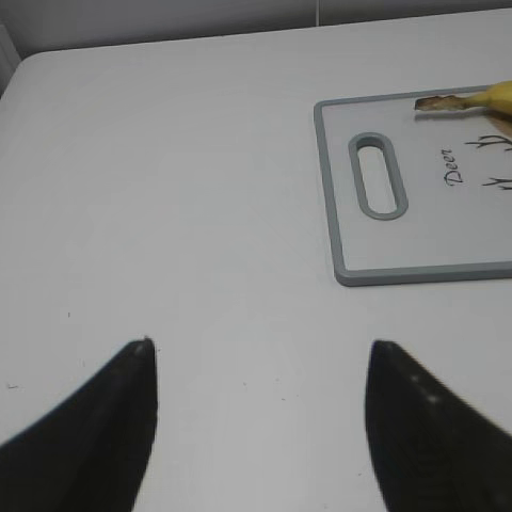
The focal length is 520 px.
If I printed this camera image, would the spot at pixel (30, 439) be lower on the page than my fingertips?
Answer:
yes
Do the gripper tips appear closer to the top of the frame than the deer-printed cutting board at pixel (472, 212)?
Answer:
no
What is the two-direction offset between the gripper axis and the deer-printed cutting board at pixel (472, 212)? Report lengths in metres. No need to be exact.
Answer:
right: 0.18 m, then down: 0.06 m
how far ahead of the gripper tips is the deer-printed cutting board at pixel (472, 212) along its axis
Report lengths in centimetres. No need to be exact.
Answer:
31 cm
